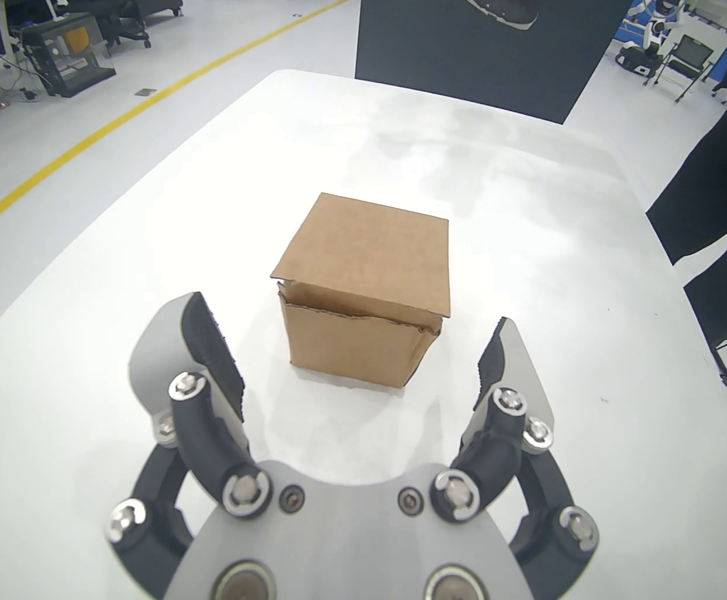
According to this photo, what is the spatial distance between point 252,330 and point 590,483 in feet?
0.798

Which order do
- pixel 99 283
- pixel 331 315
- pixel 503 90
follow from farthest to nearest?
pixel 503 90
pixel 99 283
pixel 331 315

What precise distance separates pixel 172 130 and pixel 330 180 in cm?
186.9

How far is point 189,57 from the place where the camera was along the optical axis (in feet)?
7.527

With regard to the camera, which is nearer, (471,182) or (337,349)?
(337,349)

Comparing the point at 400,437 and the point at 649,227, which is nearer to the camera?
the point at 400,437

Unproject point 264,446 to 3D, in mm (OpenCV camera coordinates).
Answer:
(-58, 86, 159)

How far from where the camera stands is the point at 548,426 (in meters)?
0.082

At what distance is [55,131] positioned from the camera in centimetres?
147.3

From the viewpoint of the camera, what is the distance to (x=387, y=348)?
0.489 ft

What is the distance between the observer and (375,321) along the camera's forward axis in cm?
13.2

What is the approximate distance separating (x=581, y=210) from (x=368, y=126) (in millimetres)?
297

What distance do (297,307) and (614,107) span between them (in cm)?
448.5

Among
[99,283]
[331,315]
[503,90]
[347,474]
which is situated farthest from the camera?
[503,90]

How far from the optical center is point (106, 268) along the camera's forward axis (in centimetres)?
21.7

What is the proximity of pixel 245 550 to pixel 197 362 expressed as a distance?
1.88 inches

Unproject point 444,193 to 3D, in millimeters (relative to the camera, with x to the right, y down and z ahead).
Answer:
(93, -122, 325)

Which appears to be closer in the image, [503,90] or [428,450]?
[428,450]

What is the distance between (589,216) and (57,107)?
297.6cm

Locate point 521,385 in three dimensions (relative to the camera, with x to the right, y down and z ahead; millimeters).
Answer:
(51, 28, 91)

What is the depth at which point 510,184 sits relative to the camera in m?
0.351

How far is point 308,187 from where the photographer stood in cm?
30.5

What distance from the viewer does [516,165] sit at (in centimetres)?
38.0
